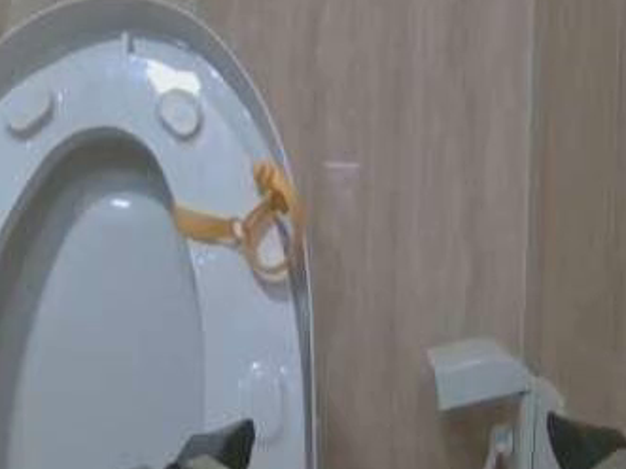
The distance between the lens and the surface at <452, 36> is 84.4cm.
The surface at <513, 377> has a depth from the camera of 69.7cm.
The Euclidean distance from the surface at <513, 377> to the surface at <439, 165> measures 25.2cm.
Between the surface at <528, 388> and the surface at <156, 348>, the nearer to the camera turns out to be the surface at <156, 348>.
